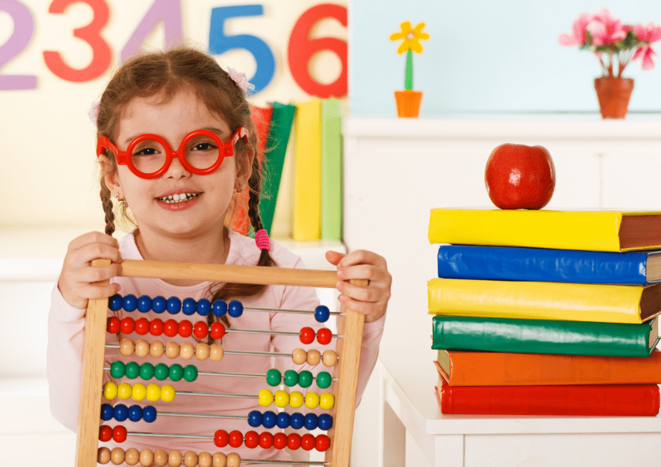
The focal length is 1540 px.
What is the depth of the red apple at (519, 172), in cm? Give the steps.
Edge pixels: (484, 176), (555, 176)
Real span ≈ 6.8 cm
Span in pixels = 555 - 484 = 71 px
Depth = focal length * real span / span in pixels = 1540 * 6.8 / 71 = 147.5 cm
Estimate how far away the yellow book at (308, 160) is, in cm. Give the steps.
Edge pixels: (309, 101), (306, 240)
Real span ≈ 20.2 cm
Span in pixels = sqrt((309 - 306)^2 + (240 - 101)^2) = 139 px
Depth = focal length * real span / span in pixels = 1540 * 20.2 / 139 = 223.8 cm
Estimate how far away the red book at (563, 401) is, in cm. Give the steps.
Edge pixels: (438, 400), (659, 401)
Real span ≈ 20.7 cm
Span in pixels = sqrt((659 - 438)^2 + (401 - 400)^2) = 221 px
Depth = focal length * real span / span in pixels = 1540 * 20.7 / 221 = 144.2 cm
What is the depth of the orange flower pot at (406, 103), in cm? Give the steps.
Edge pixels: (394, 94), (422, 94)
Real span ≈ 3.7 cm
Span in pixels = 422 - 394 = 28 px
Depth = focal length * real span / span in pixels = 1540 * 3.7 / 28 = 203.5 cm
